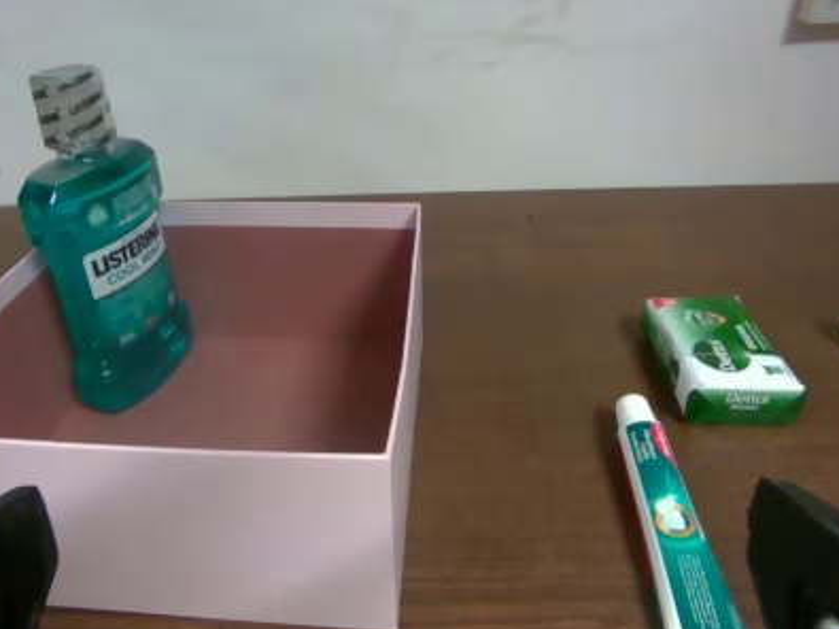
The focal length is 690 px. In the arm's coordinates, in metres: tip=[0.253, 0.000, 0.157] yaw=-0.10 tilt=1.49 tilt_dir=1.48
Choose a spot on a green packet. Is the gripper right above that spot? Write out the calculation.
Green packet: at (735, 383)
Going straight down, the gripper lands: below the image
Error right in the image ≈ 0.169 m
Error up in the image ≈ 0.206 m
Image right, in the arm's axes = (cos(yaw), sin(yaw)) = (cos(-0.10), sin(-0.10)) = (0.995, -0.100)
Image up, in the arm's axes = (-sin(yaw), cos(yaw)) = (0.100, 0.995)
Move = error right * image right + error up * image up = 0.169 * (0.995, -0.100) + 0.206 * (0.100, 0.995) = (0.189, 0.188) m
New position = tip + move = (0.253, 0.000) + (0.189, 0.188) = (0.442, 0.188) m
Distance to move = sqrt(0.189^2 + 0.188^2) = 0.267 m
Lined up (within 0.02 m)? 0.267 >= 0.02, so no
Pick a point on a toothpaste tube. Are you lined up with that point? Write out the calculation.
Toothpaste tube: at (701, 623)
Going straight down, the gripper lands: below the image
Error right in the image ≈ 0.108 m
Error up in the image ≈ 0.085 m
Image right, in the arm's axes = (cos(yaw), sin(yaw)) = (cos(-0.10), sin(-0.10)) = (0.995, -0.100)
Image up, in the arm's axes = (-sin(yaw), cos(yaw)) = (0.100, 0.995)
Move = error right * image right + error up * image up = 0.108 * (0.995, -0.100) + 0.085 * (0.100, 0.995) = (0.116, 0.074) m
New position = tip + move = (0.253, 0.000) + (0.116, 0.074) = (0.369, 0.074) m
Distance to move = sqrt(0.116^2 + 0.074^2) = 0.138 m
Lined up (within 0.02 m)? 0.138 >= 0.02, so no
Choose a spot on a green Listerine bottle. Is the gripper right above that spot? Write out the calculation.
Green Listerine bottle: at (88, 200)
Going straight down, the gripper lands: below the image
Error right in the image ≈ -0.139 m
Error up in the image ≈ 0.224 m
Image right, in the arm's axes = (cos(yaw), sin(yaw)) = (cos(-0.10), sin(-0.10)) = (0.995, -0.100)
Image up, in the arm's axes = (-sin(yaw), cos(yaw)) = (0.100, 0.995)
Move = error right * image right + error up * image up = -0.139 * (0.995, -0.100) + 0.224 * (0.100, 0.995) = (-0.116, 0.237) m
New position = tip + move = (0.253, 0.000) + (-0.116, 0.237) = (0.137, 0.237) m
Distance to move = sqrt((-0.116)^2 + 0.237^2) = 0.264 m
Lined up (within 0.02 m)? 0.264 >= 0.02, so no
